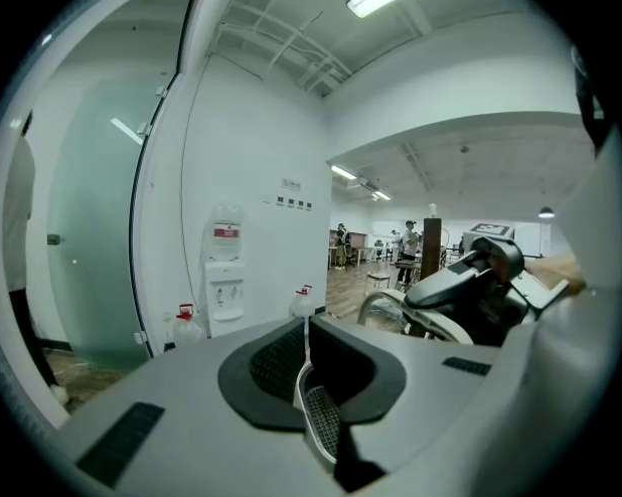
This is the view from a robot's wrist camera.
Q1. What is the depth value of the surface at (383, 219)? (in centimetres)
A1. around 513.1 cm

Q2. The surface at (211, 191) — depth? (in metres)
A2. around 1.034 m

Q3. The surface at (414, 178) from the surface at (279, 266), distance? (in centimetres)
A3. around 509.8 cm

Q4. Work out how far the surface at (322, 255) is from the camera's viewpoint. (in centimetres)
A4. around 187.4 cm

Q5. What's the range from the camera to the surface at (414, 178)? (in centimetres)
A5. around 410.6 cm

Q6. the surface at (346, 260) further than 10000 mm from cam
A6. nope

